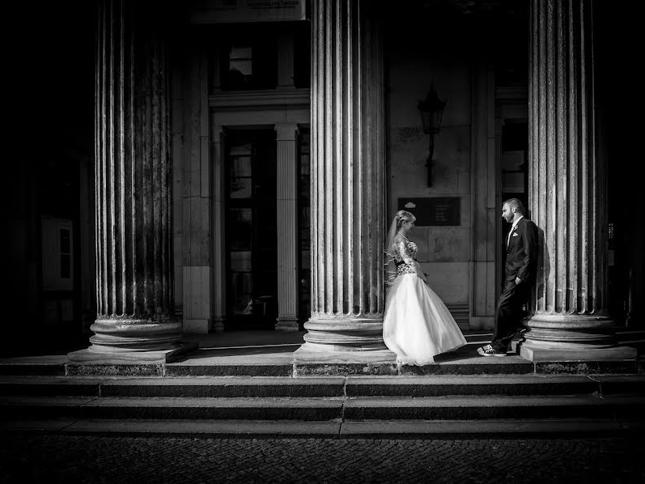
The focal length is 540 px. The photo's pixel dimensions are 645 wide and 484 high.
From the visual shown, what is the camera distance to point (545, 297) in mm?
7006

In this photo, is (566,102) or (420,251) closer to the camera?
(566,102)

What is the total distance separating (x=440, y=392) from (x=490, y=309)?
15.4 feet

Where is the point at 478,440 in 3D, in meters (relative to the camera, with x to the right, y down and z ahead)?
(1.52, 1.94, 5.30)

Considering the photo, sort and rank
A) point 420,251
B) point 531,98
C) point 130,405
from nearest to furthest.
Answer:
1. point 130,405
2. point 531,98
3. point 420,251

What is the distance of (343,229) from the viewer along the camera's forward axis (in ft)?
23.2

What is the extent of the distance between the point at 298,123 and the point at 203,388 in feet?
20.0

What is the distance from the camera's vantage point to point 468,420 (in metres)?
5.76

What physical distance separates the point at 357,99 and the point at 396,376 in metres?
3.55

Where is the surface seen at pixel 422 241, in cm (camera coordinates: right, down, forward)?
(196, -1, 1061)

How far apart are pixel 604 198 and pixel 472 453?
3.93 meters

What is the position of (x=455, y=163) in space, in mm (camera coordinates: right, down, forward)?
(2586, -1522, 10599)

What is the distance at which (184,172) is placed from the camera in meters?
11.0

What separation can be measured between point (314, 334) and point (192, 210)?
5018 mm

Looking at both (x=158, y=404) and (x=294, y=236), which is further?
(x=294, y=236)

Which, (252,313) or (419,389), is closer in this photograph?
(419,389)

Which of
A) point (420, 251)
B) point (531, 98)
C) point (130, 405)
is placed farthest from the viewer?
point (420, 251)

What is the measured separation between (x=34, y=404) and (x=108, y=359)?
1.00m

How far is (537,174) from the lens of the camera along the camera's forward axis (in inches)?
283

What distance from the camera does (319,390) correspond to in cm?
627

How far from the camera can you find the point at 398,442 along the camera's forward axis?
5318mm

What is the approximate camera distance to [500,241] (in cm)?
1062

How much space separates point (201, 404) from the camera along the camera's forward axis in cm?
609
